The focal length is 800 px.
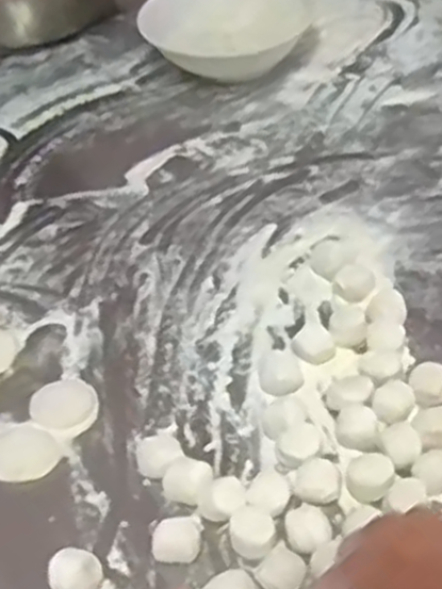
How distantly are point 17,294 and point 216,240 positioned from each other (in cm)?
15.8

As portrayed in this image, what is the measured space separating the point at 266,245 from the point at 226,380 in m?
0.140

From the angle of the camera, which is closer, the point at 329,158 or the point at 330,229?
the point at 330,229

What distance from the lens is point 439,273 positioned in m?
0.590

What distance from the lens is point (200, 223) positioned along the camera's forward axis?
2.169ft

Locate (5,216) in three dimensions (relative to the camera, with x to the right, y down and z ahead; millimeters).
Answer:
(-179, -63, 698)

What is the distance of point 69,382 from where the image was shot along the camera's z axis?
55.1 centimetres

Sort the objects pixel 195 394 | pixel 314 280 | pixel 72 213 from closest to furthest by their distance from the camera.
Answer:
pixel 195 394 → pixel 314 280 → pixel 72 213

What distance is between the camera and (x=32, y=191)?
72.1 centimetres

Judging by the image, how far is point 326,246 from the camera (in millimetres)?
612

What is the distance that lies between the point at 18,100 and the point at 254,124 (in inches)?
9.58

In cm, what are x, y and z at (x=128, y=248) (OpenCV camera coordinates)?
(-7.3, -3.5, 65.2)

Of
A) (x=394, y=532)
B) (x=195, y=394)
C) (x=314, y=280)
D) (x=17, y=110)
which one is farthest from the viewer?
(x=17, y=110)

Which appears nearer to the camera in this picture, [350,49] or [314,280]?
[314,280]

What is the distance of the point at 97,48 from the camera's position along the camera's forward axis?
90.6cm

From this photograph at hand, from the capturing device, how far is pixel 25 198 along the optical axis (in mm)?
715

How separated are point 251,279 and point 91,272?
0.127 metres

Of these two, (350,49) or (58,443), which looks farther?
(350,49)

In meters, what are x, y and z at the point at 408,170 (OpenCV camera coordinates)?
(0.157, -0.102, 0.674)

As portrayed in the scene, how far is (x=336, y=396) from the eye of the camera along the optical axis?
0.489 metres

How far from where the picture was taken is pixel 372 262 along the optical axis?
23.41 inches

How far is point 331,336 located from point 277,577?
0.183 m
